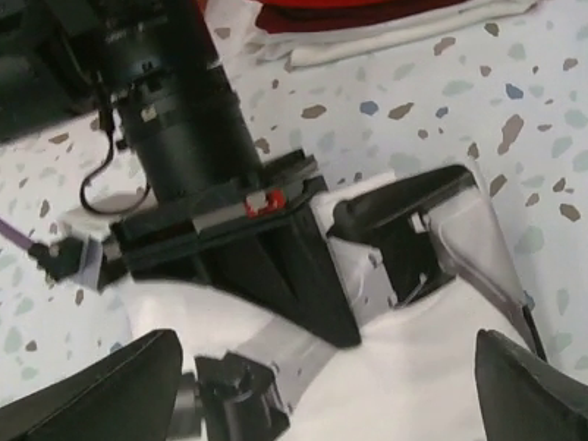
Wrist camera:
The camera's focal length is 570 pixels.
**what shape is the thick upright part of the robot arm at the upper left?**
roughly cylindrical

**Find the depth of the white folded cloth @ (465, 12). Measure in cm. Roughly is fine. Leave out the unit.**
41

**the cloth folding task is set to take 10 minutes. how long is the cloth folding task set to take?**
10 minutes

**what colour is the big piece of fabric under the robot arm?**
white

**From the camera's point of view, how much farther is the point at (115, 158) than the point at (464, 101), in cm? Roughly is fine. Leave out the unit.**
14

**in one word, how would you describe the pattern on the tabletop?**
speckled

